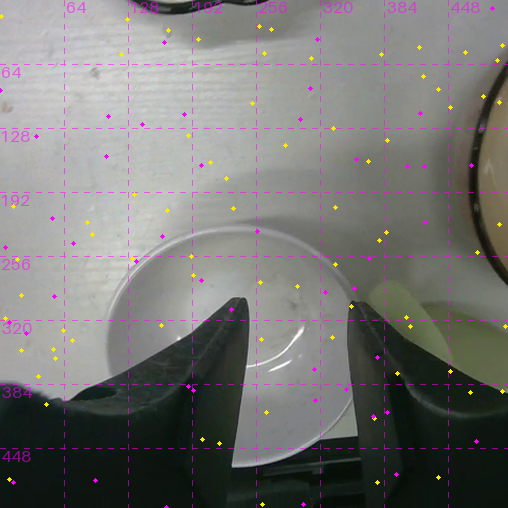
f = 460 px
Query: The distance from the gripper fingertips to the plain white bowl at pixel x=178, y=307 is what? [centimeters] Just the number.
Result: 10.2
